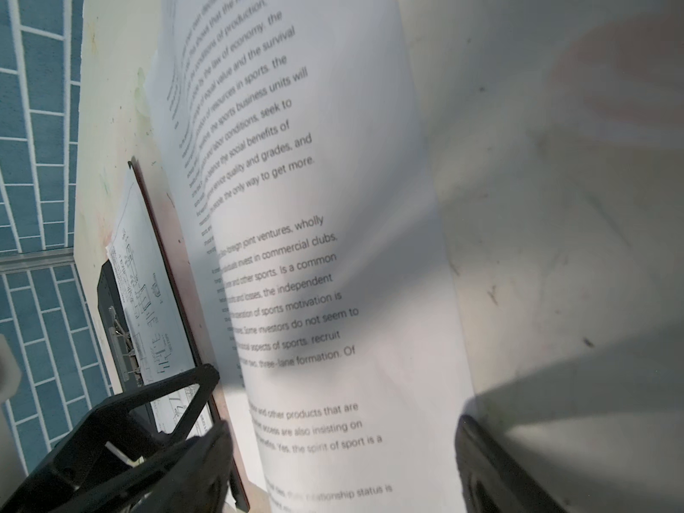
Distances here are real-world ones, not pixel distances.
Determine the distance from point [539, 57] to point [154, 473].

Approximately 17.0 centimeters.

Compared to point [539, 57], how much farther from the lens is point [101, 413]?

Close to 10.5 centimeters.

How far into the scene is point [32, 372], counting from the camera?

65.1 centimeters from the camera.

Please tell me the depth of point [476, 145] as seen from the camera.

It's roughly 7.9 centimeters from the lens.

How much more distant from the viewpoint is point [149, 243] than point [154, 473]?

That's about 17.0 centimeters.

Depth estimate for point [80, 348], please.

71.7 centimeters.

